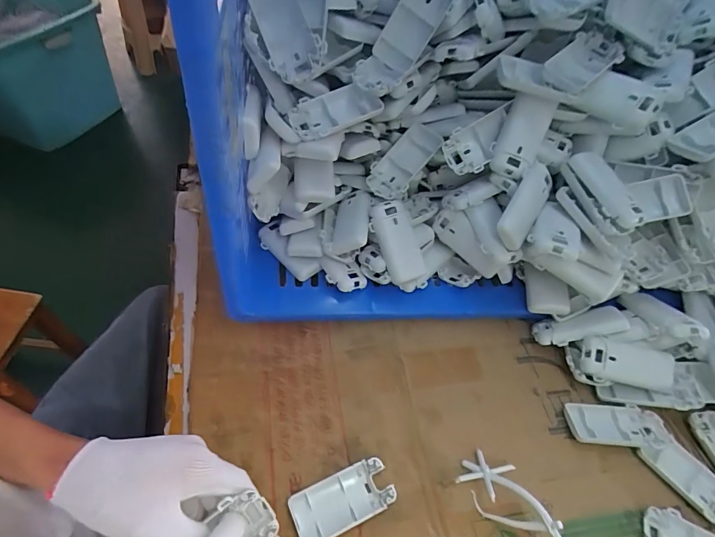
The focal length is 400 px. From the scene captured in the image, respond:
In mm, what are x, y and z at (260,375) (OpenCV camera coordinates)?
(-110, 121, 440)

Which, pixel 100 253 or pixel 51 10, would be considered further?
pixel 100 253

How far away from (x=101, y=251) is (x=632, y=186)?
203.6 cm

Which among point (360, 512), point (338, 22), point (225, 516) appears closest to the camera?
point (225, 516)

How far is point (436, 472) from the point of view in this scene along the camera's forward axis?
15.60 inches

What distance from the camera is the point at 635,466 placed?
16.86 inches

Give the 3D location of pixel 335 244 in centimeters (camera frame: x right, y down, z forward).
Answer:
(-2.7, -2.7, 45.6)

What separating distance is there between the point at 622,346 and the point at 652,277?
8.2cm

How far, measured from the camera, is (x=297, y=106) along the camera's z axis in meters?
0.420

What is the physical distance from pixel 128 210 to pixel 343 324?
169.3 centimetres

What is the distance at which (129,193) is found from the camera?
1.755 meters

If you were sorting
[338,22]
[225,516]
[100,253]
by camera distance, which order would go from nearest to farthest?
[225,516] < [338,22] < [100,253]

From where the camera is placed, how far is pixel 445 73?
47.9 centimetres

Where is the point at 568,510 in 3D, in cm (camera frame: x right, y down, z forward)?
(20.0, 23.2, 39.2)

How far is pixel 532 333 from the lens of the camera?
0.504 m

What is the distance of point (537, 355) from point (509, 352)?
3.4 centimetres

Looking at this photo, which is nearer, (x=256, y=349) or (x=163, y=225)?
(x=256, y=349)

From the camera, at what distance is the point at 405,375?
45.5 centimetres

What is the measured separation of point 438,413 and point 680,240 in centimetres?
31.4

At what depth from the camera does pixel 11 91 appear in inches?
50.08

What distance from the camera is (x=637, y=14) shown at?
421 millimetres

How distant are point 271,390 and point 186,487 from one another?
0.160 metres

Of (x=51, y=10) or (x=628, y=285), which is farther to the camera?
(x=51, y=10)
